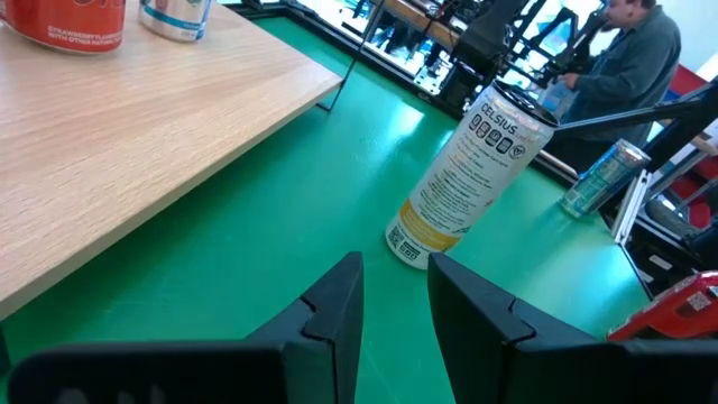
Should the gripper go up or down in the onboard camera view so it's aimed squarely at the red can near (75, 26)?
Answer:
up
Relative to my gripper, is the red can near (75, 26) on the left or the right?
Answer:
left
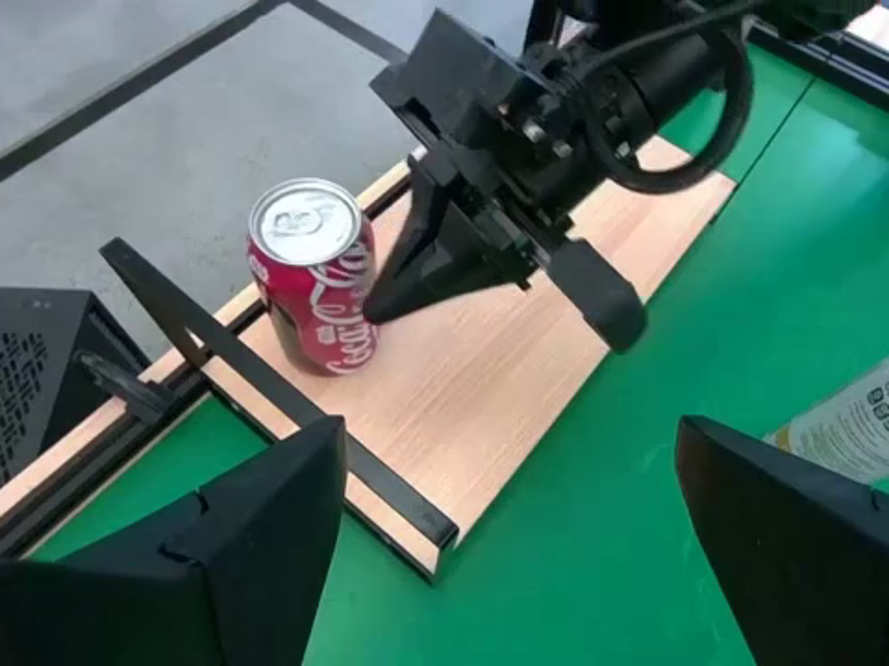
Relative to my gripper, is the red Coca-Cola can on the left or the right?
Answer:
left
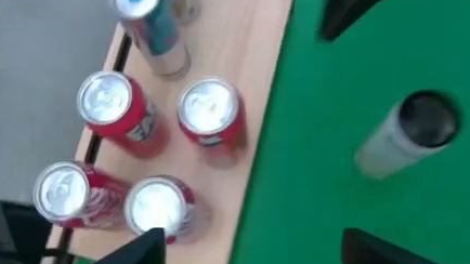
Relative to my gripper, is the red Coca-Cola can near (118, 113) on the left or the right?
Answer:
left
